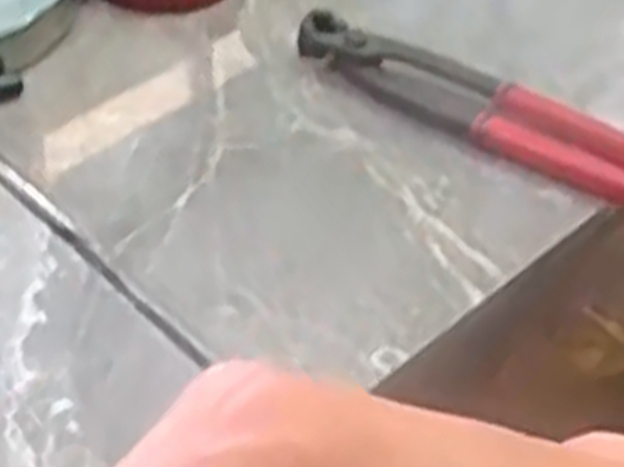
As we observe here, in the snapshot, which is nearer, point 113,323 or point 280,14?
point 113,323

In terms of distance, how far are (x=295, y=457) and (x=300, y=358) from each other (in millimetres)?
272

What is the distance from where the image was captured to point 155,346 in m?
0.442

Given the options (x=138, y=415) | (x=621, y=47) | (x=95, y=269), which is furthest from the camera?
(x=621, y=47)

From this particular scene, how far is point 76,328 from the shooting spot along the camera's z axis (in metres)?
0.444

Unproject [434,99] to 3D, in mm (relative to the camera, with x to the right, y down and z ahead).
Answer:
(53, -58, 535)

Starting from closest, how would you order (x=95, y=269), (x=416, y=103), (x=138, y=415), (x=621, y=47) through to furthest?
(x=138, y=415) < (x=95, y=269) < (x=416, y=103) < (x=621, y=47)

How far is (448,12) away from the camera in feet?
1.936

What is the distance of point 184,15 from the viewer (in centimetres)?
57.0

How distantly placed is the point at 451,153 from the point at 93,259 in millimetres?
156

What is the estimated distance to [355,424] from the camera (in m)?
0.179

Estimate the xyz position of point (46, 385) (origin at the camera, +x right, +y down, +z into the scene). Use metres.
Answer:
(-0.093, 0.053, 0.426)

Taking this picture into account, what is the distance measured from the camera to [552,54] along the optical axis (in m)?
0.582

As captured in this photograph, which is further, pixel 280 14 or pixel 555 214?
pixel 280 14

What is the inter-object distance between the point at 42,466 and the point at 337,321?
0.119 meters

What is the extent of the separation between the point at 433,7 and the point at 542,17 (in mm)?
54

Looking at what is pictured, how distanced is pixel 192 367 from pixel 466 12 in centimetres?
24.8

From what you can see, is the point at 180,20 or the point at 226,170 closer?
the point at 226,170

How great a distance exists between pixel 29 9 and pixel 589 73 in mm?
255

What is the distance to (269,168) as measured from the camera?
0.506 m

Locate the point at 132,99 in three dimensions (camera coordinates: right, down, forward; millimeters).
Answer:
(-77, -58, 528)

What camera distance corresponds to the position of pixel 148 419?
42.2cm

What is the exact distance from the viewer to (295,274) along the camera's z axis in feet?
1.538
